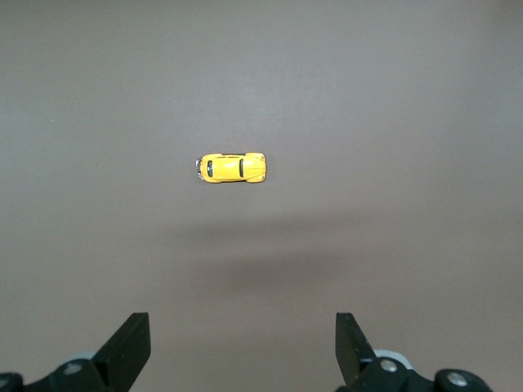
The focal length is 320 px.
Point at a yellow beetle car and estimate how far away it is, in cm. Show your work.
Pixel: (216, 167)
Opposite edges: (197, 167), (265, 167)
Size in pixels = 265 − 197 = 68 px
True size ≈ 11.0 cm
Distance = focal length × true size / size in pixels = 320 × 11.0 / 68 = 51.8 cm
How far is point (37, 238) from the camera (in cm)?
54.8
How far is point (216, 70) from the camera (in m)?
0.508
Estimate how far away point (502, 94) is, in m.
0.511
